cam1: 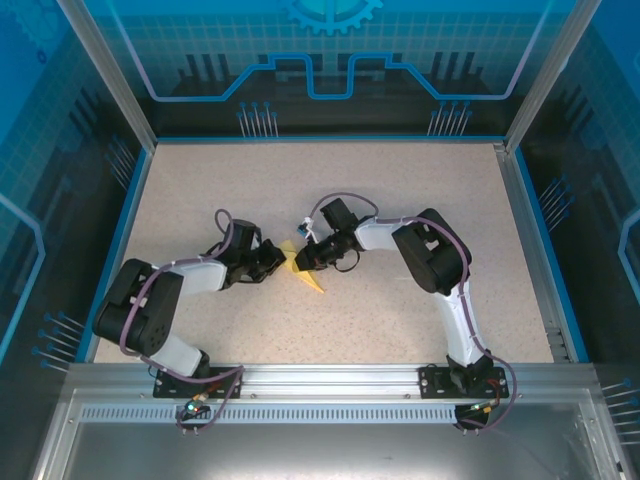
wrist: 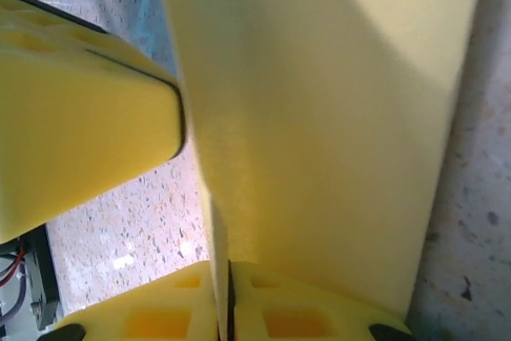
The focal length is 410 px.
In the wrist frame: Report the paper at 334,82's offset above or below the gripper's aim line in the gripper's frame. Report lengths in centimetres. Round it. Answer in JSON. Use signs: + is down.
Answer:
{"down_cm": -5}
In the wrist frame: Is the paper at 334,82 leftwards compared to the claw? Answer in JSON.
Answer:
{"value": false}
